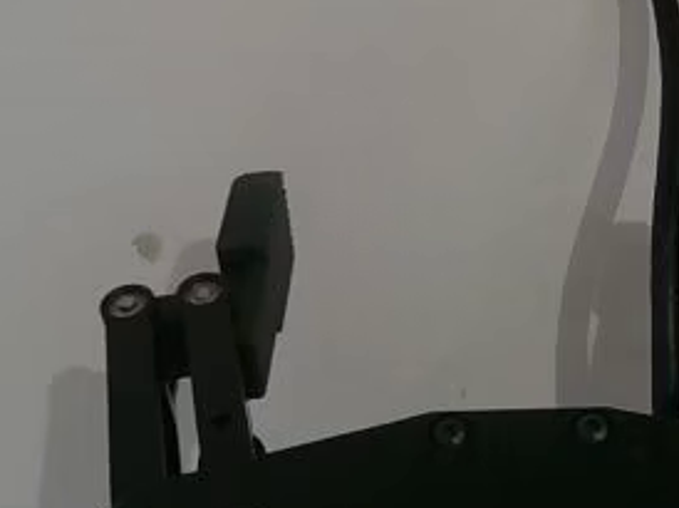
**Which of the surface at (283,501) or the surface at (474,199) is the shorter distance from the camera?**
the surface at (283,501)

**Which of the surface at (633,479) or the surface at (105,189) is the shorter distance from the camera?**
the surface at (633,479)

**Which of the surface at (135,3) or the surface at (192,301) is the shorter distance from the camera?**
the surface at (192,301)

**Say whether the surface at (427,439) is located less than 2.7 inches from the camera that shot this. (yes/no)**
no

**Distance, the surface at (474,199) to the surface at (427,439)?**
4.1 inches

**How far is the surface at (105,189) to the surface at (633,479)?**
6.1 inches

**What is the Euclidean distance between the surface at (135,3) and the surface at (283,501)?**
6.0 inches

